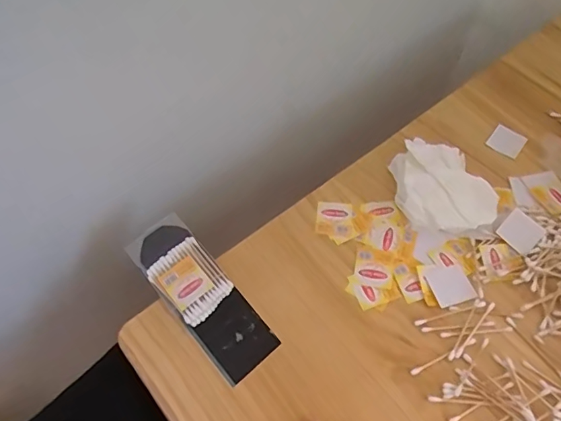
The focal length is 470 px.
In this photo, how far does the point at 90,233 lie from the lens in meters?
0.576

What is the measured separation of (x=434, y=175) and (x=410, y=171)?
26mm

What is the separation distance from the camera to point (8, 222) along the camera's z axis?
49.4 centimetres

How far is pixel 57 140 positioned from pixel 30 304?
0.832 feet

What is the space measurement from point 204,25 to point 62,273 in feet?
1.145

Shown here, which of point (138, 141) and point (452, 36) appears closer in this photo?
point (138, 141)

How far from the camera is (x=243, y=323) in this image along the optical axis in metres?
0.453

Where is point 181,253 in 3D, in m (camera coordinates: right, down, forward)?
(-0.102, 0.044, 0.481)

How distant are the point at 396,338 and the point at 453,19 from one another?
2.183 ft

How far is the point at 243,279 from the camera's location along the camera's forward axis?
1.561 ft

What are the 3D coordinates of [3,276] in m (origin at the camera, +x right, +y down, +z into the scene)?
(-0.321, 0.077, 0.539)

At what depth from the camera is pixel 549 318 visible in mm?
454

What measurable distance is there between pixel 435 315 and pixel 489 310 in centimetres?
5.4

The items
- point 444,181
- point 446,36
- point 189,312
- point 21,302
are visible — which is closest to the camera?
point 189,312

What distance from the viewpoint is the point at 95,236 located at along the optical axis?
0.584 metres

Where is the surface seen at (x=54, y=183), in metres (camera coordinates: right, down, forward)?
(-0.237, -0.028, 0.490)

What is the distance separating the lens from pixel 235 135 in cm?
63.8

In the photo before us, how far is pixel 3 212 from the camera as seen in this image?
0.479 meters

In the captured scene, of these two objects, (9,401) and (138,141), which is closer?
(138,141)

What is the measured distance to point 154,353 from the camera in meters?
0.439

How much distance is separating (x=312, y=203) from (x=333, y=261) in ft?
0.253

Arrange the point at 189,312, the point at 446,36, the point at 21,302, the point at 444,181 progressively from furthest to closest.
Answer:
the point at 446,36, the point at 21,302, the point at 444,181, the point at 189,312

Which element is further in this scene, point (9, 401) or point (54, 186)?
point (9, 401)
